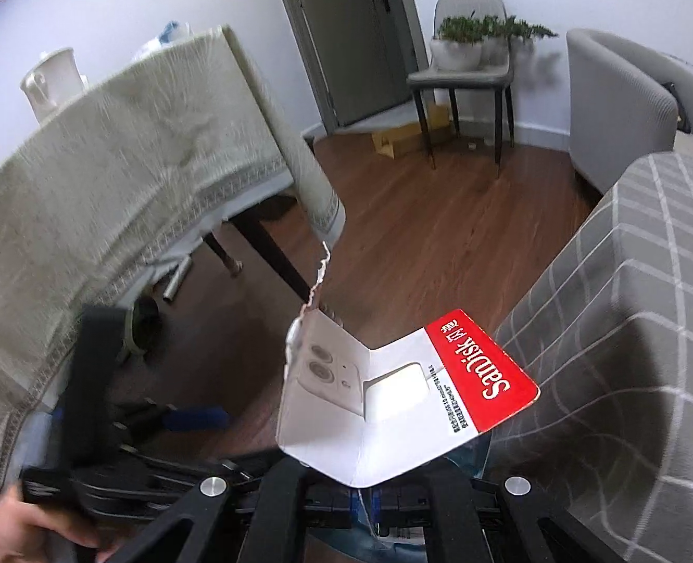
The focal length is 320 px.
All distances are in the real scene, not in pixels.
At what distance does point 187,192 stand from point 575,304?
0.457 m

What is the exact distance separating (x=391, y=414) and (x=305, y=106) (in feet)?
7.559

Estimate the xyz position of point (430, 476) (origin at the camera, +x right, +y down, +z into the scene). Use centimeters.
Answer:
(2.2, 5.3, 7.3)

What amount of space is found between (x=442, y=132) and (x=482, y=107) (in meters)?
0.272

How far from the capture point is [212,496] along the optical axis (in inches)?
2.45

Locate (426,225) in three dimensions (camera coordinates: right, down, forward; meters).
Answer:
(0.268, -0.194, 1.049)

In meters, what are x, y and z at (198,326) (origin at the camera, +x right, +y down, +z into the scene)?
(-0.510, 0.144, 1.006)

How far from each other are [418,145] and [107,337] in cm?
164.7

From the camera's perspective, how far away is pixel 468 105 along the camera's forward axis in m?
1.437

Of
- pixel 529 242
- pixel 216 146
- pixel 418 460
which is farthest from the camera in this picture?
pixel 529 242

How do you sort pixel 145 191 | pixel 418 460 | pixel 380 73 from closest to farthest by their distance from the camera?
pixel 418 460, pixel 145 191, pixel 380 73

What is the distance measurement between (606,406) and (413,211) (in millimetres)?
1057

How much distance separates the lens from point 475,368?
3.49 inches

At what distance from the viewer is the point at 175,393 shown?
81.6 centimetres

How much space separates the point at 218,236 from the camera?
1447mm

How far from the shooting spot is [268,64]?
1.642 meters

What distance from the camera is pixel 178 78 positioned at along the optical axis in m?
0.319

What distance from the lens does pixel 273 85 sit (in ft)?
5.683

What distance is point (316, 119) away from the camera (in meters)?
2.102

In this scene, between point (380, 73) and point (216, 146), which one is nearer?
point (216, 146)

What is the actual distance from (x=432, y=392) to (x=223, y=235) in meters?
1.505

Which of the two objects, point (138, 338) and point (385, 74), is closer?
point (138, 338)
